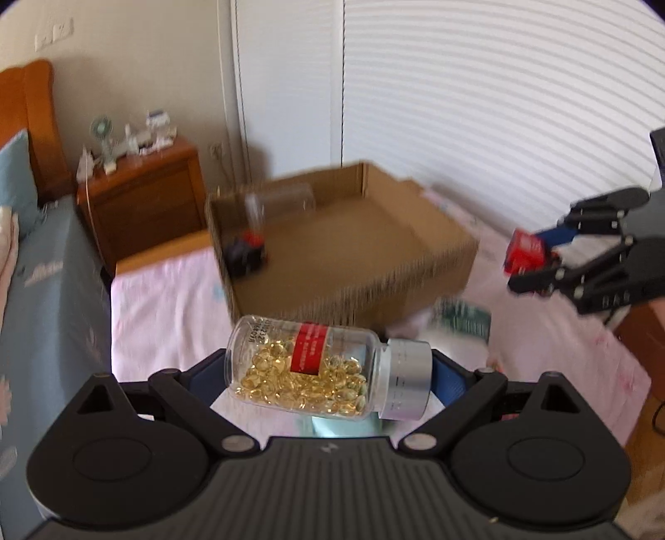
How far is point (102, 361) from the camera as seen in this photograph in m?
0.55

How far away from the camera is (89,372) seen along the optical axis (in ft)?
1.47

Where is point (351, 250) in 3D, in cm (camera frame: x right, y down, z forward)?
(2.9, -3.5, 38.9)

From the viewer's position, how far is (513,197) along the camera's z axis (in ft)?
1.67

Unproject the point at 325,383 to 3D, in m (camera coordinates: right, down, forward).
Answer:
(-0.001, 0.044, 0.125)

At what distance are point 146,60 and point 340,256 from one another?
132.7 centimetres

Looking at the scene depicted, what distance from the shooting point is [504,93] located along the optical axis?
1.359ft

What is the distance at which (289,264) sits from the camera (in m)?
0.37

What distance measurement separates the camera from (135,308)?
1.102 feet

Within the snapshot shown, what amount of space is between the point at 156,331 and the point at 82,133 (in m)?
1.22

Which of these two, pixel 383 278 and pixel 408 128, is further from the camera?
pixel 408 128

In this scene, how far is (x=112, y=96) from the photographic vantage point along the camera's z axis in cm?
90.4

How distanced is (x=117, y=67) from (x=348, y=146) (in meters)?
1.08

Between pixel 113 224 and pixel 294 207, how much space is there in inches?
34.47

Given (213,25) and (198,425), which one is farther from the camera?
(213,25)

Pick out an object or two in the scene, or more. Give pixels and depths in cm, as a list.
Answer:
- silver cap (409, 380): 12.0 cm

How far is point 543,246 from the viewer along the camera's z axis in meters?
0.22

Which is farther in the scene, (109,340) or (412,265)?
(109,340)
